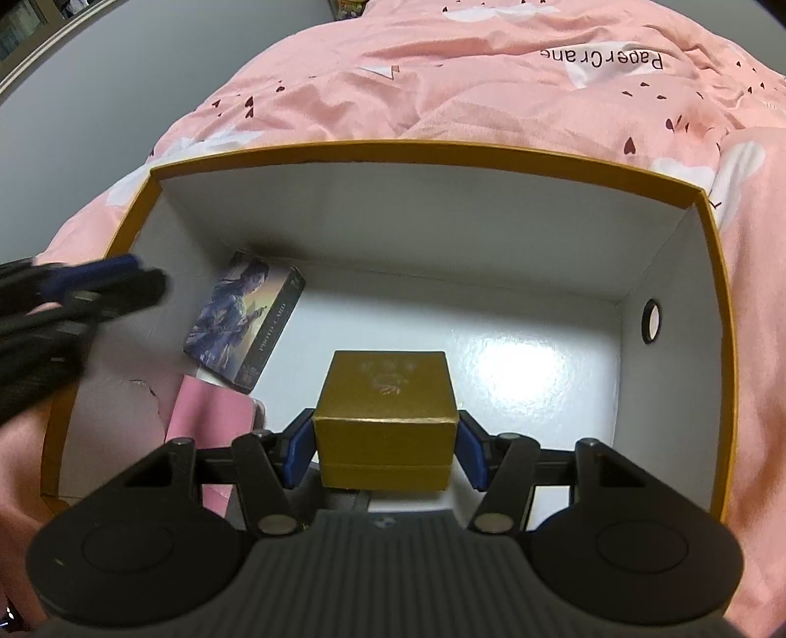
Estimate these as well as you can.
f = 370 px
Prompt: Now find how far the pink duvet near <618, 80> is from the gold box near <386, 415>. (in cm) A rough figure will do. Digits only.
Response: 40

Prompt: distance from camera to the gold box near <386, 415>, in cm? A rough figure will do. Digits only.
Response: 12

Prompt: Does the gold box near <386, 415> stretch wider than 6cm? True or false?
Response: false

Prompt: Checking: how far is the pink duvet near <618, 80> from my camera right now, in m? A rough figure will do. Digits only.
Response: 0.26

